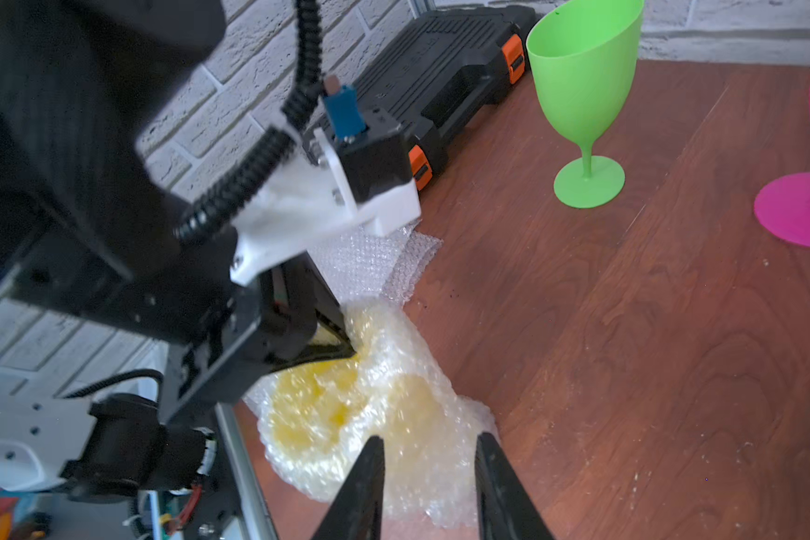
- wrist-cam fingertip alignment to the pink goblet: right by 30.0 centimetres, then up by 1.5 centimetres
